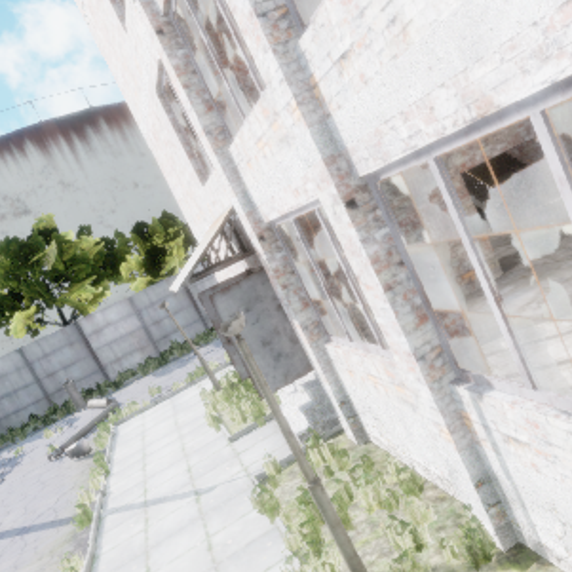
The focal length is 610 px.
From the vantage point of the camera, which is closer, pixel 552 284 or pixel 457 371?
pixel 457 371

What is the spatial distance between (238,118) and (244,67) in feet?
4.02

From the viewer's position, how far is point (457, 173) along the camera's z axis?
11518 mm

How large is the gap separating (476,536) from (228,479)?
6.62 m

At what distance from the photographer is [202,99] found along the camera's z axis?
32.4ft

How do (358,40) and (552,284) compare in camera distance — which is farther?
(552,284)

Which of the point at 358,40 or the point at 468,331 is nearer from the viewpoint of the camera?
the point at 358,40

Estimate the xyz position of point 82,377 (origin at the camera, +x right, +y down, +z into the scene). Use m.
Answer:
(-10.48, 4.84, 34.28)

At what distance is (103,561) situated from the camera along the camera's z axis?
11.3 metres

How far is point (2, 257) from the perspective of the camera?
3586 cm

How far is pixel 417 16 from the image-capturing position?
3596 millimetres

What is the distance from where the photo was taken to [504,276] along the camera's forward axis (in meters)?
11.5

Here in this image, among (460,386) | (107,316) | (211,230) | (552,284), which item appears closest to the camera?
(460,386)

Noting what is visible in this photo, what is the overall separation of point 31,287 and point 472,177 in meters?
25.7

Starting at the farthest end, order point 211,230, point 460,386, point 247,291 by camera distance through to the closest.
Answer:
1. point 211,230
2. point 247,291
3. point 460,386

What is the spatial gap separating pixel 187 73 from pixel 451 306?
6145 millimetres

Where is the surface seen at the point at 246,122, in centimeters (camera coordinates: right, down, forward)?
(-48, -216, 818)

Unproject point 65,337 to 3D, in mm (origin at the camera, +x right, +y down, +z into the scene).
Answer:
(-11242, 2689, 34004)

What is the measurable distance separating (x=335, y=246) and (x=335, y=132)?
2.22m

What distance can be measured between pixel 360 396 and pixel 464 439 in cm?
365

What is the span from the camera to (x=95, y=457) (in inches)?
716

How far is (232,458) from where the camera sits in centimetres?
1304

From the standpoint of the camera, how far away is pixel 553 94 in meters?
2.99
